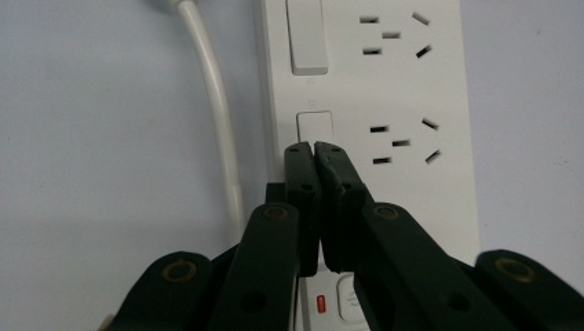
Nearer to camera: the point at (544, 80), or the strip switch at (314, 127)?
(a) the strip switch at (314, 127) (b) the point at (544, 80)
(a)

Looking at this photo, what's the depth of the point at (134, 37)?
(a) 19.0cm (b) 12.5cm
(b)

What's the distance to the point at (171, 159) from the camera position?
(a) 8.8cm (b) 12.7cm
(b)

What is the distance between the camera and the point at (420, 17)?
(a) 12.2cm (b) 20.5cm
(a)

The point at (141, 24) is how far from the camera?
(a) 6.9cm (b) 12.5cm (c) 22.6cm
(b)

